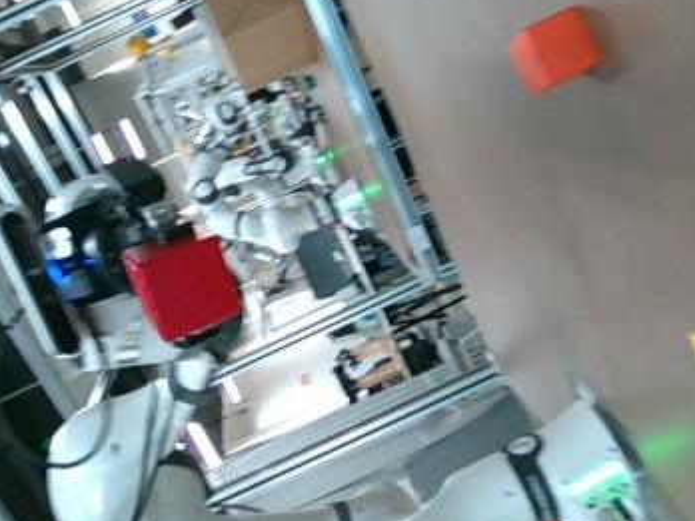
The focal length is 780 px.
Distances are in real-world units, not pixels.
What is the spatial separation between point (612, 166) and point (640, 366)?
0.883ft

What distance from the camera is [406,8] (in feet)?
3.75

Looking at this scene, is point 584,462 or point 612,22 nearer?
point 612,22

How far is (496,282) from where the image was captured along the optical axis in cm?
139.1

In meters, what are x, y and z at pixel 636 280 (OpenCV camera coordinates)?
(0.281, 0.020, 0.749)

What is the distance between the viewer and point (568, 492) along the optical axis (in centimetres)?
103.3

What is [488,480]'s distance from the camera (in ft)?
3.40

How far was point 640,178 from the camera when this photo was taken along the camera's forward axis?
64.5cm

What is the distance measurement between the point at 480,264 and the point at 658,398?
2.102ft

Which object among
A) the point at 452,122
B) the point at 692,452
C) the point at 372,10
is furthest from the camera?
the point at 372,10

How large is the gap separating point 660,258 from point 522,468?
47.1 centimetres

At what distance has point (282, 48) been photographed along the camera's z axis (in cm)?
229.1

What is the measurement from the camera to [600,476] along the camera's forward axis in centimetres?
102.8

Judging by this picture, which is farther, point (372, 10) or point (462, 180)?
point (372, 10)

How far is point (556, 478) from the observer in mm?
1035

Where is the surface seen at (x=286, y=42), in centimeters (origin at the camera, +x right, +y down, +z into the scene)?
(-17.7, -63.4, 228.6)

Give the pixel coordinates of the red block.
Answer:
(180, 290)

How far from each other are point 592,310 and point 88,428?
2.116 ft
